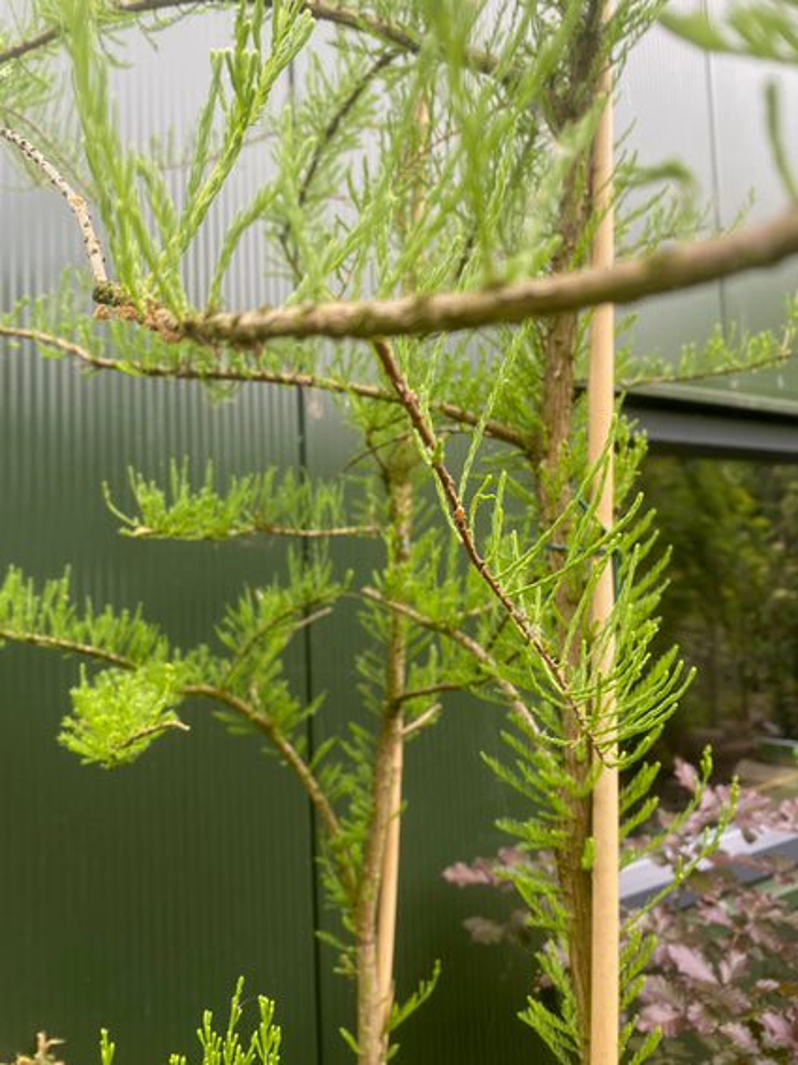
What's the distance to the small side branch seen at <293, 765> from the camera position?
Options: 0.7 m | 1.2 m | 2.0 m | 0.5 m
1.2 m
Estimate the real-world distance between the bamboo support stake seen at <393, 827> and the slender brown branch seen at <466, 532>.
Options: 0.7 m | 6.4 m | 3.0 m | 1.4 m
0.7 m
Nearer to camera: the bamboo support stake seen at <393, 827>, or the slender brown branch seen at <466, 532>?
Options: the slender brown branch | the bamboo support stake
the slender brown branch
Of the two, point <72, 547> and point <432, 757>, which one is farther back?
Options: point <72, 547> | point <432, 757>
point <432, 757>
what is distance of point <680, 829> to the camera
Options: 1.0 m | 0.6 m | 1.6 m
1.6 m
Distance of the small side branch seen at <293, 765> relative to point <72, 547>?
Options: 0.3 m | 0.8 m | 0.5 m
0.3 m
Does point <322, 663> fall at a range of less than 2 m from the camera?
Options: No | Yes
Yes
